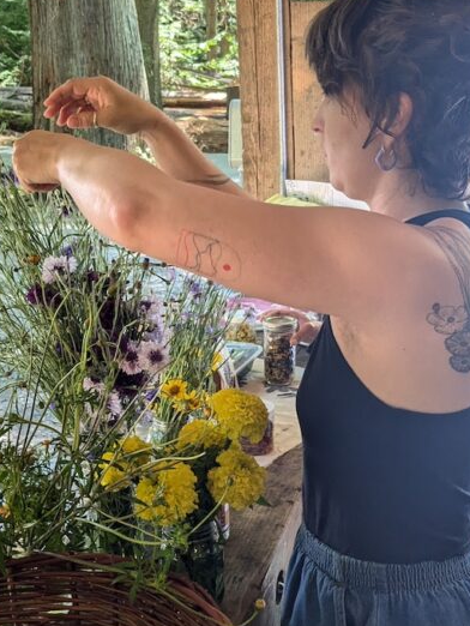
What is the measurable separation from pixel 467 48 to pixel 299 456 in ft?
3.59

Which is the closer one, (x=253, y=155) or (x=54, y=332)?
(x=54, y=332)

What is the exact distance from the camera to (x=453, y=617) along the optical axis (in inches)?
48.9

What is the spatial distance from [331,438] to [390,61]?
498mm

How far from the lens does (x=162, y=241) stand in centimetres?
107

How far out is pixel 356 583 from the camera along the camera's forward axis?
1.24 metres

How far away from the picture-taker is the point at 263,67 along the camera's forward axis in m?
3.57

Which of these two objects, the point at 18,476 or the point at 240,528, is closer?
the point at 18,476

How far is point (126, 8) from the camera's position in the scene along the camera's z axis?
15.4 feet

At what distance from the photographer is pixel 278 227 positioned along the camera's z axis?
1.03 m

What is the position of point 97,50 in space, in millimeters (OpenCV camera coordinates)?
(-670, -1270, 4547)

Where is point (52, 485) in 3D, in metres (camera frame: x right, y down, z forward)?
(-0.26, 0.25, 1.30)

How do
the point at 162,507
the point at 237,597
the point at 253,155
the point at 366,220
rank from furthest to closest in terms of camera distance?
the point at 253,155 → the point at 237,597 → the point at 162,507 → the point at 366,220

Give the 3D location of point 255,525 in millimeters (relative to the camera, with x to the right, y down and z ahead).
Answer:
(41, 420, 1791)

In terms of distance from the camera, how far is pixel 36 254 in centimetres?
152

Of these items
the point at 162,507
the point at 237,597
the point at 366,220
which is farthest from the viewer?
the point at 237,597

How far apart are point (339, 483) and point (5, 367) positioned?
2.43ft

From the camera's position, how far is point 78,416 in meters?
1.30

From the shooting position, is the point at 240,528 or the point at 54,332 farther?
the point at 240,528

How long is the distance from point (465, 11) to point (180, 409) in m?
0.67

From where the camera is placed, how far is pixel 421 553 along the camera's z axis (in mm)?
1238

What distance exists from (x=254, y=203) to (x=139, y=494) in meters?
0.44

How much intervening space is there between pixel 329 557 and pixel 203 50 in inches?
583
